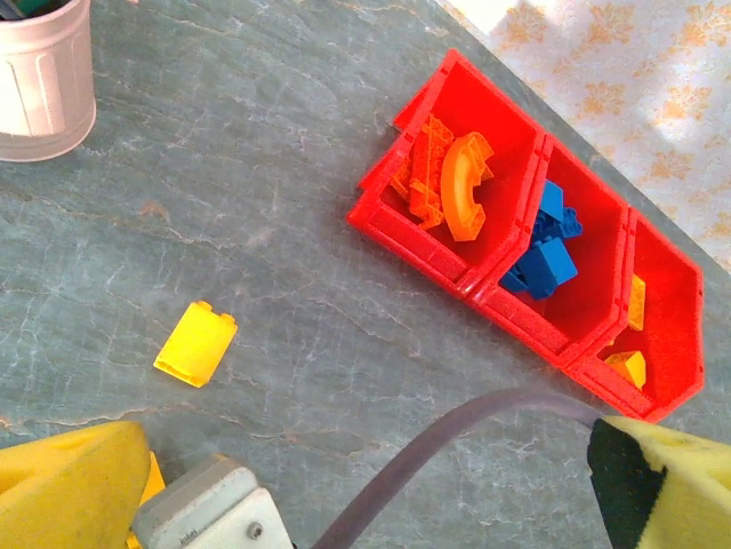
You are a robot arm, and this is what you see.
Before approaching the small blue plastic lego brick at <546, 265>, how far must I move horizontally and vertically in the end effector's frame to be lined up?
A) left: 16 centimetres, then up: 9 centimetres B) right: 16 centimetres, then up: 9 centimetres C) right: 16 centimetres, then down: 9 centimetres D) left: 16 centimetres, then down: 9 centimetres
C
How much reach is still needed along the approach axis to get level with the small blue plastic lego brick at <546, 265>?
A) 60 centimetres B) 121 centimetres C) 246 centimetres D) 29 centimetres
D
